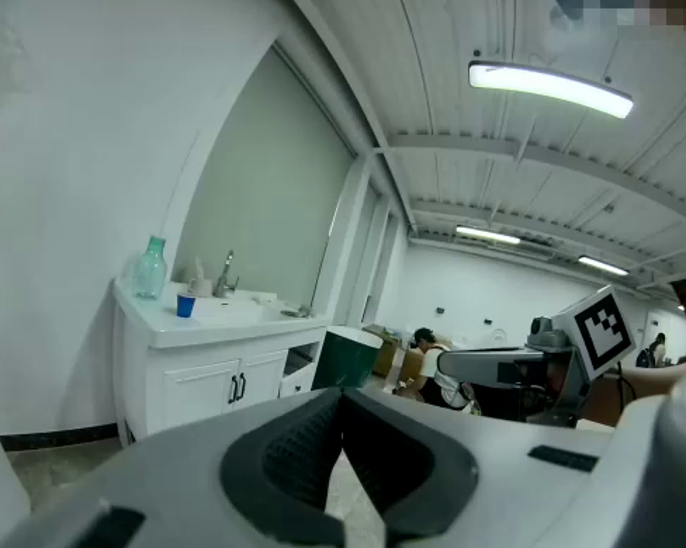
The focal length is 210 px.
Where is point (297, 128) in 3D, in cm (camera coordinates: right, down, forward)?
(-36.6, -119.6, 153.5)

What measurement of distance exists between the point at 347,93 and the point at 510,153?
177.7 centimetres

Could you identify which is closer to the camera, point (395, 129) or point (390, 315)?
point (395, 129)

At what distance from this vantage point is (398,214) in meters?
3.872

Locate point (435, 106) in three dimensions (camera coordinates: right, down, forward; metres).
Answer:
(0.918, -1.686, 1.727)

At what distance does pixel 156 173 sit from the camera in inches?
26.46

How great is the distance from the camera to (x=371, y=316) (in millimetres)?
3859

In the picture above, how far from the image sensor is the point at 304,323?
41.07 inches

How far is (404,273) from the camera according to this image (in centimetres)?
464.9

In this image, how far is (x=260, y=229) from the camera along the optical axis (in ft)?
4.806

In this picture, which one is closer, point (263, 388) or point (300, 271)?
point (263, 388)

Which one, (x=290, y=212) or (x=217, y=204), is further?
(x=290, y=212)

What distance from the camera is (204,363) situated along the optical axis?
562 mm

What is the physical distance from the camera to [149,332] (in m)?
0.397

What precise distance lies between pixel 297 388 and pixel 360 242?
235.3 cm

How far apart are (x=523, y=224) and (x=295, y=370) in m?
4.167

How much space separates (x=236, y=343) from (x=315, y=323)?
1.723ft
